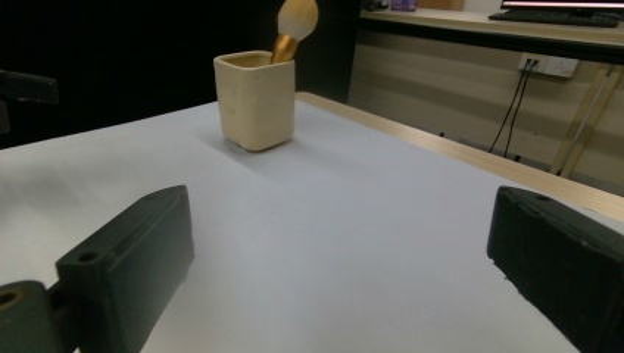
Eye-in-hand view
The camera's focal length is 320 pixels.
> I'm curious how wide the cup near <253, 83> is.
0.094 m
